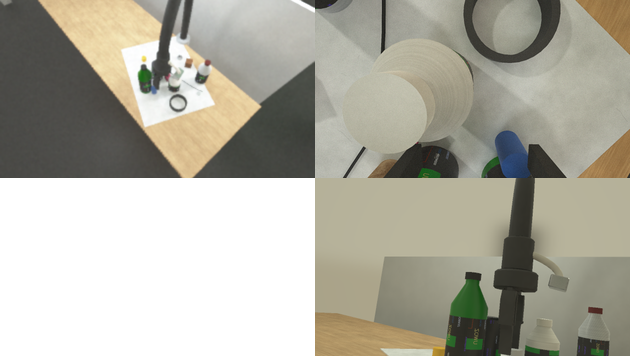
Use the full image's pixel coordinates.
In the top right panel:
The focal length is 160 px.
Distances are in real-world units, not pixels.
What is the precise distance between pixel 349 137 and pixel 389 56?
17.8cm

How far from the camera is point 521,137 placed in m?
0.201

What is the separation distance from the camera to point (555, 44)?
0.596 ft

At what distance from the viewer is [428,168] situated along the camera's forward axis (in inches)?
6.18

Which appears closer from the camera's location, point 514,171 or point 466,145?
point 514,171

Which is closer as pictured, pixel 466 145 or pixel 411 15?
pixel 411 15

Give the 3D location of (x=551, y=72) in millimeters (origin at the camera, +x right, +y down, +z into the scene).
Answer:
(91, -19, 187)

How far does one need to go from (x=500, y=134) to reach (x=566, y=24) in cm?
14.4

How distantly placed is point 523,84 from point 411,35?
0.140 meters

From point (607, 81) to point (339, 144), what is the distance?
1.095ft

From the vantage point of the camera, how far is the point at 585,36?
0.591 ft

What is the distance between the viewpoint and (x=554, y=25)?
156 millimetres

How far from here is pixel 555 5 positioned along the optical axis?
6.00 inches

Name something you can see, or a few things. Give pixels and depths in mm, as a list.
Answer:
- cylinder (512,155): 151 mm
- bottle (407,99): 57 mm

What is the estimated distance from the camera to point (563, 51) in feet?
0.600

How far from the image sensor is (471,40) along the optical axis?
0.518ft

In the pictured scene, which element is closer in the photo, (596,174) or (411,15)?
(411,15)

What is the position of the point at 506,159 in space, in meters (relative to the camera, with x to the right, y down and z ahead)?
(0.031, 0.066, 0.152)
